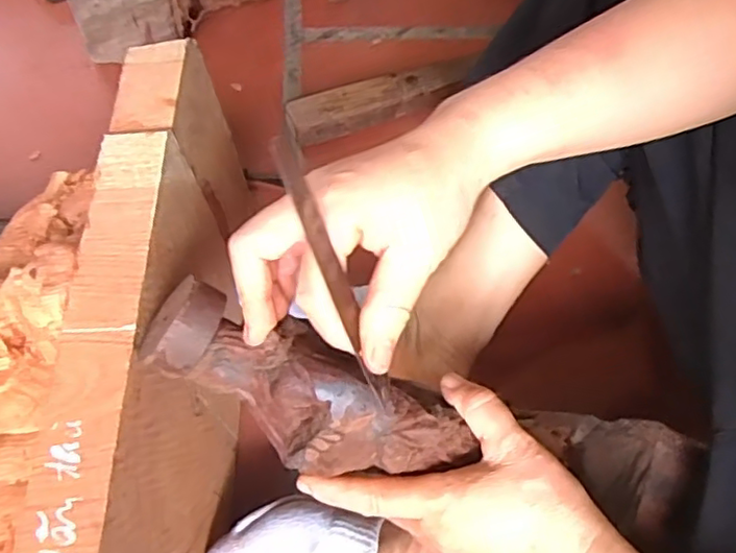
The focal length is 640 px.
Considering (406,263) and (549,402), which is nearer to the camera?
(406,263)

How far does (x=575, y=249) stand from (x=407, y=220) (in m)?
0.375

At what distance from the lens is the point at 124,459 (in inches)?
11.92

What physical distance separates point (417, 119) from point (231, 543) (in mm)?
469

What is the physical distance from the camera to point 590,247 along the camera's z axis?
0.618 meters

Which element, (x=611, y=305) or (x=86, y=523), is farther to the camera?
(x=611, y=305)

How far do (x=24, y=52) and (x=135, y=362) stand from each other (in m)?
0.551

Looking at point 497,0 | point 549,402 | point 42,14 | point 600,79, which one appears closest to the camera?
point 600,79

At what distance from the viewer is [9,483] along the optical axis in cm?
33.6

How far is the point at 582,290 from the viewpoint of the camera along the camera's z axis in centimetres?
60.7

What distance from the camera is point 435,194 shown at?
291mm

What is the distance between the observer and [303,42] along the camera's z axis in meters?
0.745

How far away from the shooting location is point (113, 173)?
37.3cm

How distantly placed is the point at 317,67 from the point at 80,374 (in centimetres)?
50.7

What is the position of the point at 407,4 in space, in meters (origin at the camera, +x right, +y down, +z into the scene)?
(0.049, -0.342, 0.808)

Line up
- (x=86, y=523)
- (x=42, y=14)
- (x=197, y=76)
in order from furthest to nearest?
(x=42, y=14), (x=197, y=76), (x=86, y=523)

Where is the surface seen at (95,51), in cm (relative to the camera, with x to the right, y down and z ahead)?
(-28.7, -23.7, 67.6)

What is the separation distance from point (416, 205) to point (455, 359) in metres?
0.242

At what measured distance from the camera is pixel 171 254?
15.02 inches

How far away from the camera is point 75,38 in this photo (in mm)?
718

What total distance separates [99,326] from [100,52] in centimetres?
46.1

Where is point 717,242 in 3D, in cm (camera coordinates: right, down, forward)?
(20.2, -2.0, 37.0)

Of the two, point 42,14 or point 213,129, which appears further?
point 42,14
